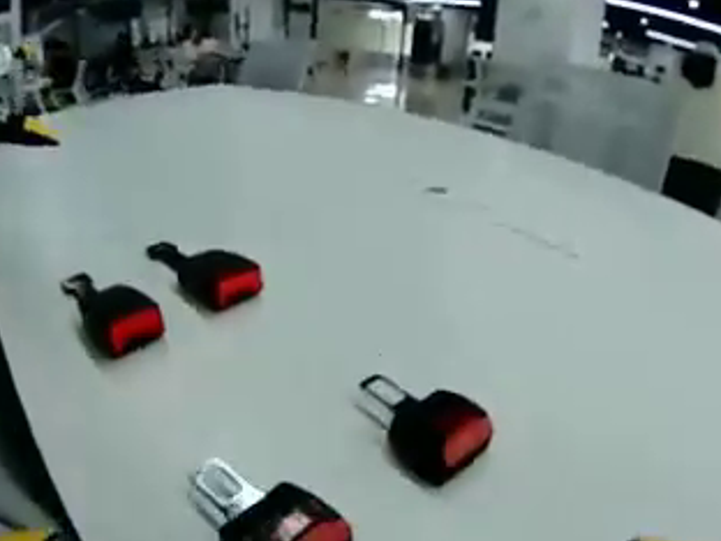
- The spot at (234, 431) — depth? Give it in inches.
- about 10.9 inches
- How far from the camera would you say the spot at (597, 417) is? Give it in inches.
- about 11.8 inches
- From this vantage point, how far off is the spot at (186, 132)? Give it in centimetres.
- about 115.3 centimetres
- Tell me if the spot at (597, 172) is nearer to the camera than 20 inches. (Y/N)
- N
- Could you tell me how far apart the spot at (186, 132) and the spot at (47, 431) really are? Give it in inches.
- about 40.6 inches
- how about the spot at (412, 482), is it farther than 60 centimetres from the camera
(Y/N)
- N
